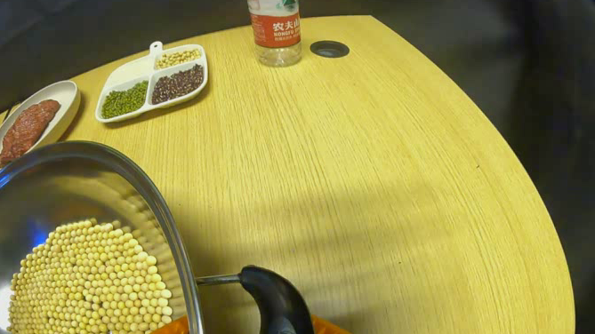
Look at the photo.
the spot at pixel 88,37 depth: 15 inches.
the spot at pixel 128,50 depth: 17 inches.
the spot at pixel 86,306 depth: 5 inches.
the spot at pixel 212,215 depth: 9 inches.
